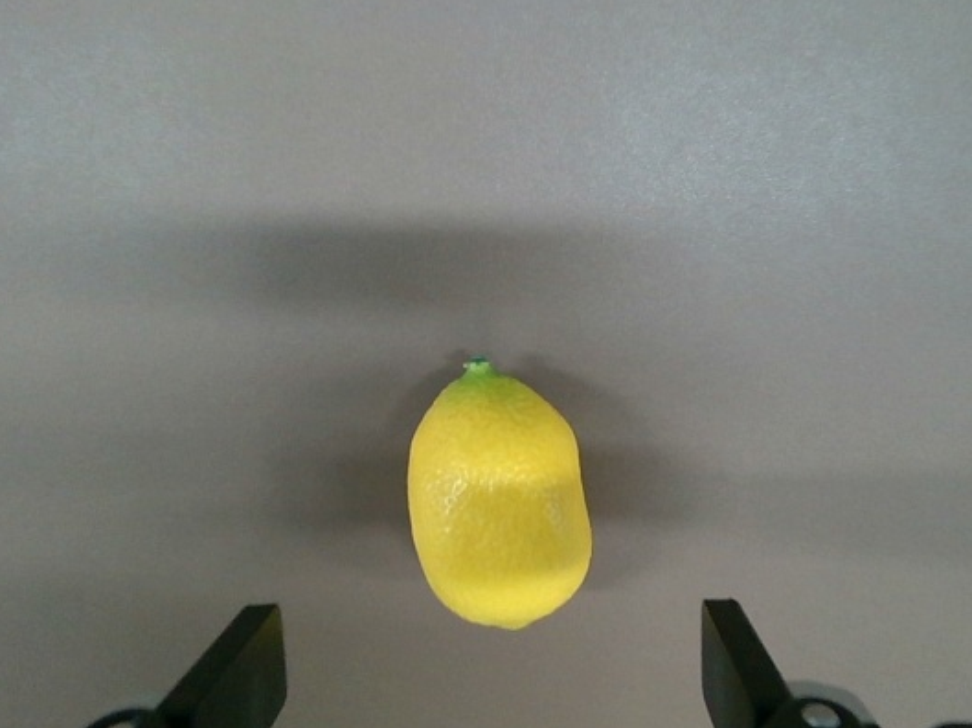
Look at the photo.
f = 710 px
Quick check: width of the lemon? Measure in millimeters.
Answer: Approximately 57 millimetres.
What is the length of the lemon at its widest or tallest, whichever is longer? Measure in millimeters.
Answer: Approximately 93 millimetres.
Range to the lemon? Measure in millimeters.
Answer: Approximately 222 millimetres.
